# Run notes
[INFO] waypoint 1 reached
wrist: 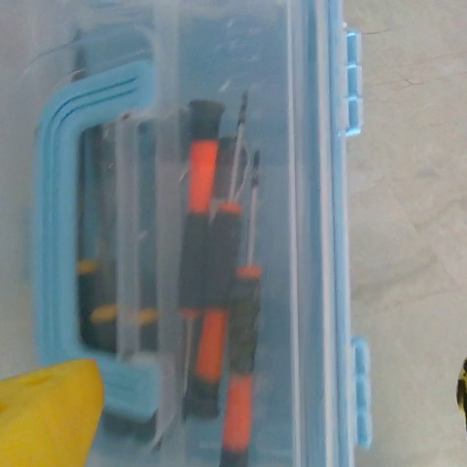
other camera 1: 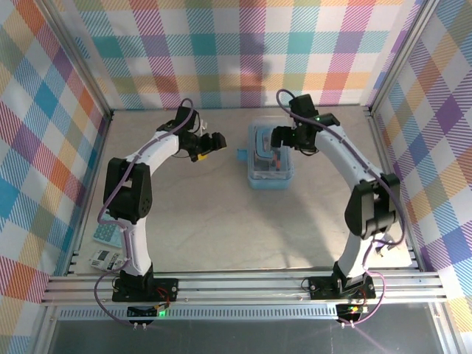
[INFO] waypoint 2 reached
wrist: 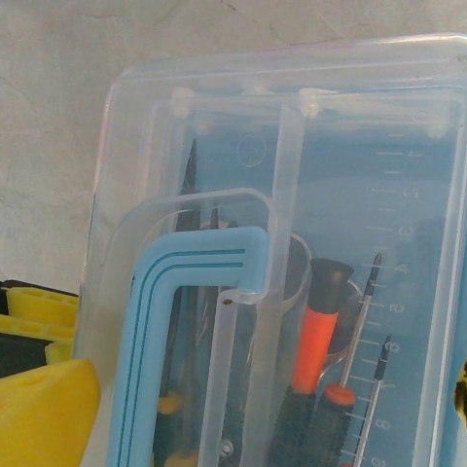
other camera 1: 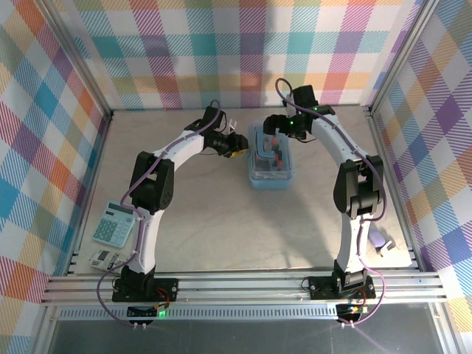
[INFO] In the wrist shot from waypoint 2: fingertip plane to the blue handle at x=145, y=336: 3.5 cm.
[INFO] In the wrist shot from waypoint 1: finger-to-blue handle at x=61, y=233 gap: 10.6 cm.
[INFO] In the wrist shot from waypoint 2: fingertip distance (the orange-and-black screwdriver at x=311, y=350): 4.5 cm.
